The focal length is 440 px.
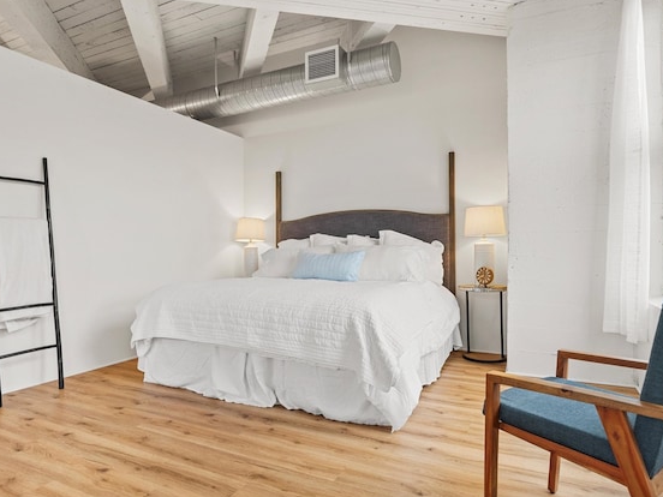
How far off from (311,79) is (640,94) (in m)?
2.69

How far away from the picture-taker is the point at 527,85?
3.36 meters

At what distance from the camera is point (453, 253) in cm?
437

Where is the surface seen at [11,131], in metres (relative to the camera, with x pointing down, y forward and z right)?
(-0.85, 3.14, -2.33)

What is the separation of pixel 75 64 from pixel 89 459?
169 inches

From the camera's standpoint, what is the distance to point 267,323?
2.70 m

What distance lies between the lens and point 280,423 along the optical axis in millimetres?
2488

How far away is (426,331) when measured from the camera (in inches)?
118

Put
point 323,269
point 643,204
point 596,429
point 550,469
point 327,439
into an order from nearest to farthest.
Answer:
1. point 596,429
2. point 550,469
3. point 327,439
4. point 643,204
5. point 323,269

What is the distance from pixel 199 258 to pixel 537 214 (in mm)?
3410

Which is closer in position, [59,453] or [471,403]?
[59,453]

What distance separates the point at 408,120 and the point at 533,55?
1.45m

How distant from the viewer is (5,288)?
2981mm

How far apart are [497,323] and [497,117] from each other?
1.93 metres

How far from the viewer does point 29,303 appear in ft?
10.2

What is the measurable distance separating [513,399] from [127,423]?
6.72 ft

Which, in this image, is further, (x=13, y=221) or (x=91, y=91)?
(x=91, y=91)

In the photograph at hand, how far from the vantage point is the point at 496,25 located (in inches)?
141

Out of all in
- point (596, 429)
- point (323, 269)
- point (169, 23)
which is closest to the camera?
point (596, 429)

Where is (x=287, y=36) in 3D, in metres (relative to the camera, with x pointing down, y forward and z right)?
(-2.35, 4.91, -0.49)

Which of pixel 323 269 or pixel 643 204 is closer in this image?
pixel 643 204

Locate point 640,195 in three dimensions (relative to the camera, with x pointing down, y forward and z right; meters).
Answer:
(-0.32, 2.70, 1.84)

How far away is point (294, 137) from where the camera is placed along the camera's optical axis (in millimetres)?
5255
